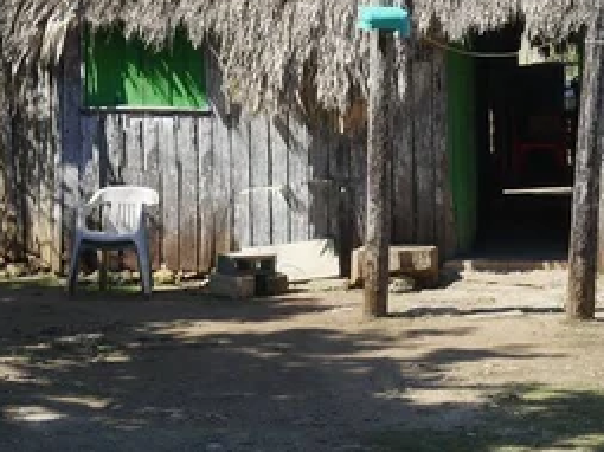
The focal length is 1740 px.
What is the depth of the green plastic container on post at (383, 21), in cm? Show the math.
Edge pixels: (356, 15), (411, 24)
Physical size: about 37.3 cm
Size in pixels = sqrt((411 - 356)^2 + (24 - 15)^2) = 56 px
Distance from the camera = focal length * physical size / size in pixels = 1740 * 37.3 / 56 = 1159.0 cm
